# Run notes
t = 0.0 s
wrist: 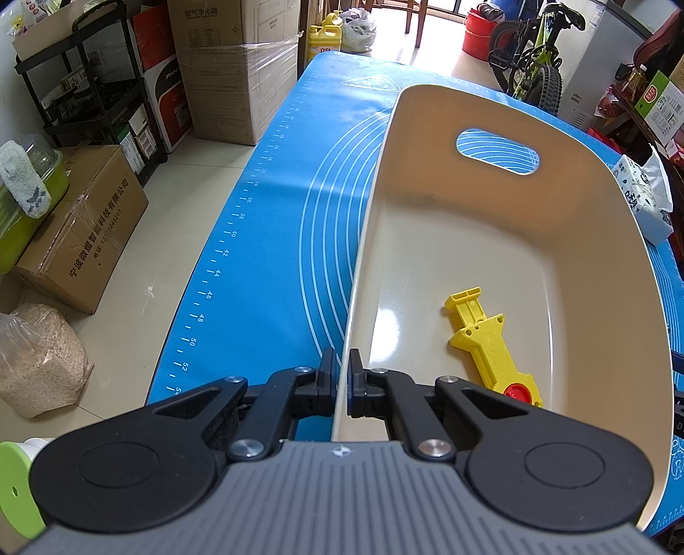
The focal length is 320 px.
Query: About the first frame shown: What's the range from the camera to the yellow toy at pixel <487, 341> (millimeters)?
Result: Somewhere near 210 millimeters.
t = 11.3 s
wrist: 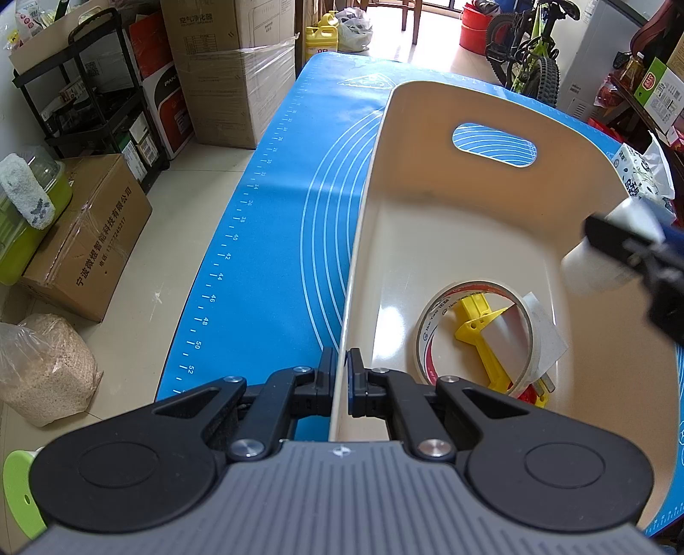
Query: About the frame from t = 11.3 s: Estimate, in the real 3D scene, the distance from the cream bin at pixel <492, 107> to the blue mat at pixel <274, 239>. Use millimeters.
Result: They're about 213 millimeters apart.
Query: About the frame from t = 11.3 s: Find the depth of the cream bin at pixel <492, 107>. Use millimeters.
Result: It's about 207 millimeters away.
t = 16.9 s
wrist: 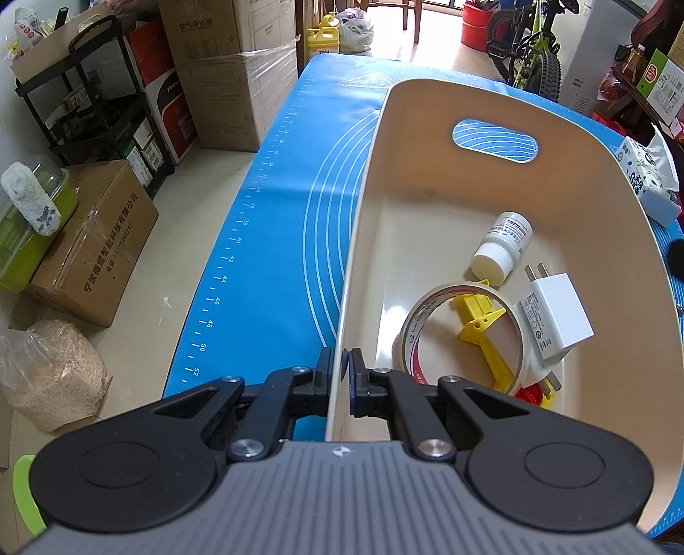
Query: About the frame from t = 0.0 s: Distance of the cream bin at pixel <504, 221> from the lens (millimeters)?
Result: 286 millimeters from the camera.
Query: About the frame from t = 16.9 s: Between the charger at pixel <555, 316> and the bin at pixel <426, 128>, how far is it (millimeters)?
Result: About 172 millimeters.
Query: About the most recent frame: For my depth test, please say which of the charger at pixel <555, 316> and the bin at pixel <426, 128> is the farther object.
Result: The bin is deeper.
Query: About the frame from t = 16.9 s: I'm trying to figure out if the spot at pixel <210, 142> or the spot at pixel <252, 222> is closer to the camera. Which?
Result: The spot at pixel <252, 222>.
